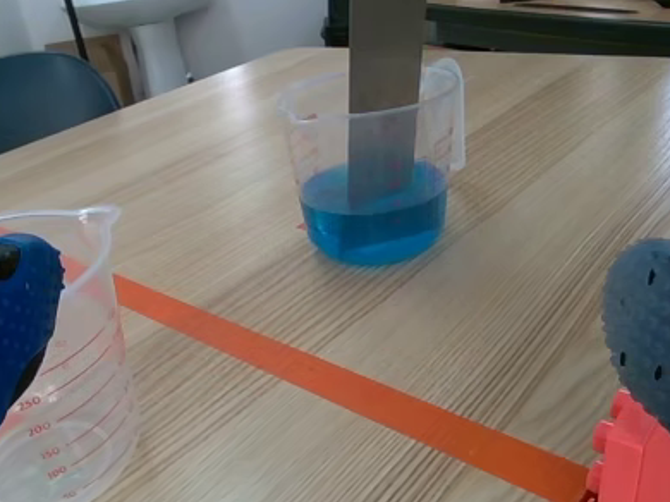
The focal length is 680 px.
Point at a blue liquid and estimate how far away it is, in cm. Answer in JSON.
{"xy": [390, 229], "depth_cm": 34.3}
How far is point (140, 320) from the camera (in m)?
0.34
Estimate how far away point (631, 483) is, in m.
0.18
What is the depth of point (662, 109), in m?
0.51
